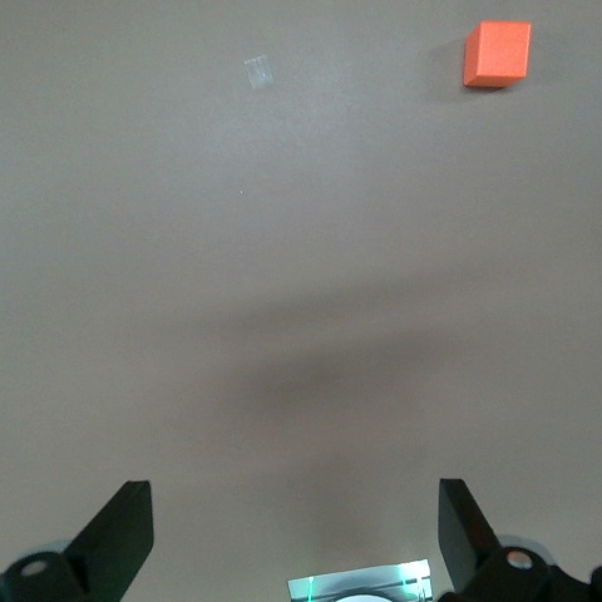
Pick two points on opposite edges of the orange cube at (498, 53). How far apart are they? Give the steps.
True span ≈ 6.0 cm
Endpoints: (466, 52), (527, 55)
Span in pixels = √((527 − 466)² + (55 − 52)²) = 61 px
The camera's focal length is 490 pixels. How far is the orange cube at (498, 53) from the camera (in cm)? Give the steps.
Depth = focal length × true span ÷ span in pixels = 490 × 6.0 ÷ 61 = 48.2 cm
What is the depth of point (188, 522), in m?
0.647
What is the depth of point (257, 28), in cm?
50.2
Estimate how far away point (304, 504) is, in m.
0.643
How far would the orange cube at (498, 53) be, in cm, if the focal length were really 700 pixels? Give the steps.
Depth = focal length × true span ÷ span in pixels = 700 × 6.0 ÷ 61 = 68.9 cm
